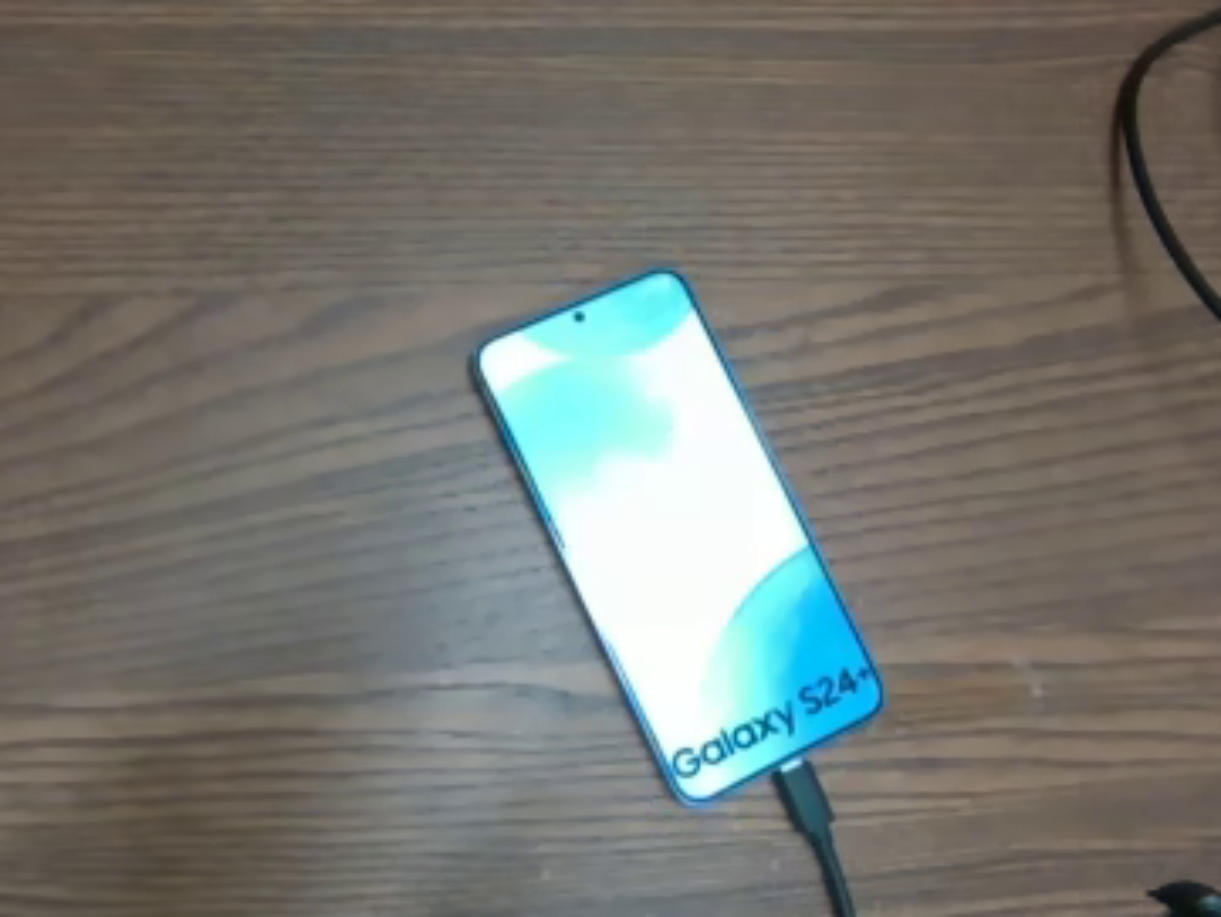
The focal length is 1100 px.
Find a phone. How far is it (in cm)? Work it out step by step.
Position in the image: (681, 532)
Endpoints: (569, 309), (788, 760)
Size in pixels = sqrt((788 - 569)^2 + (760 - 309)^2) = 501 px
True size ≈ 15.6 cm
Distance = focal length * true size / size in pixels = 1100 * 15.6 / 501 = 34.3 cm
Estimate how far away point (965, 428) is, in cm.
37.0
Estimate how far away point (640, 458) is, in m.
0.343
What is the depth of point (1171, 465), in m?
0.380
